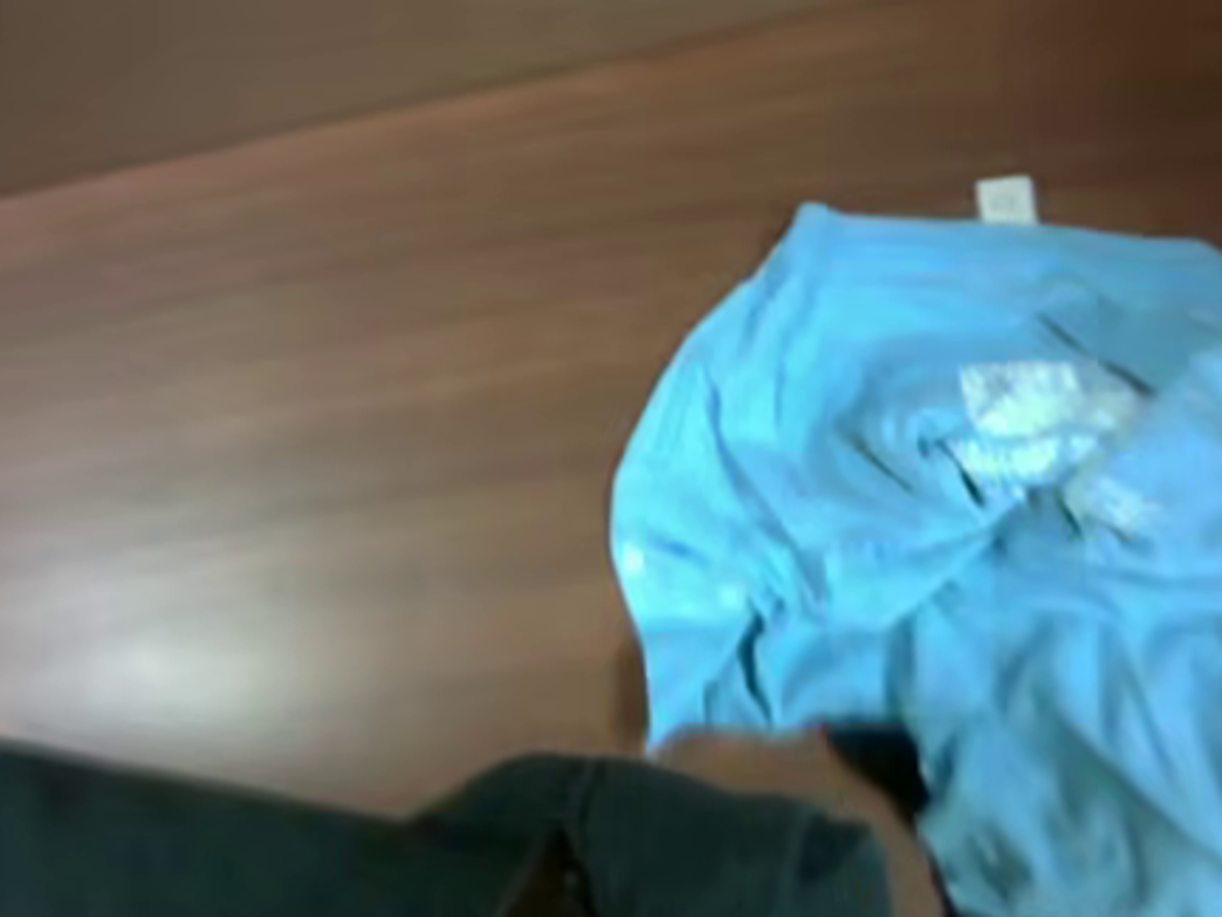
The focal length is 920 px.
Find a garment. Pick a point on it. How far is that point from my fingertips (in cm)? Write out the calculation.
Where the fingertips would meet: at (635, 840), depth ≈ 9.5 cm
Garment: at (1020, 469), depth ≈ 36.6 cm
Forward = object depth − fingertip depth = 36.6 − 9.5 = 27.1 cm
Right of the fingertips ≈ 15.4 cm
Down from the fingertips ≈ -4.9 cm
Straight-line distance = √(forward² + right² + down²) = √(27.1² + 15.4² + (-4.9)²) = 31.6 cm
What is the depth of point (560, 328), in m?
0.483
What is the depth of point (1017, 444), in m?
0.371
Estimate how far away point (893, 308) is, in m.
0.454
